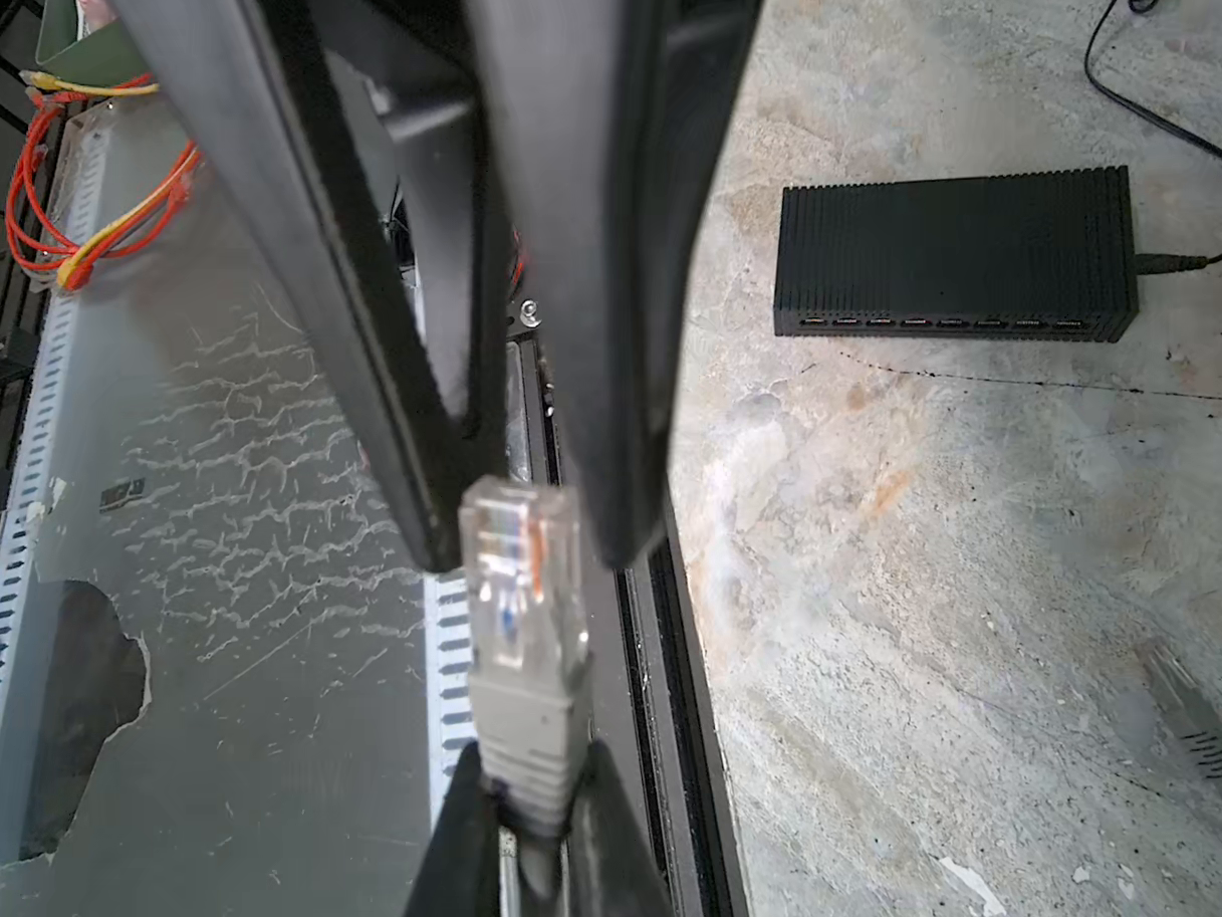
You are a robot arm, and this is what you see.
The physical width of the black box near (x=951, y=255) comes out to 69 mm.
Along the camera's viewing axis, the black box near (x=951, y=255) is 305 mm out.
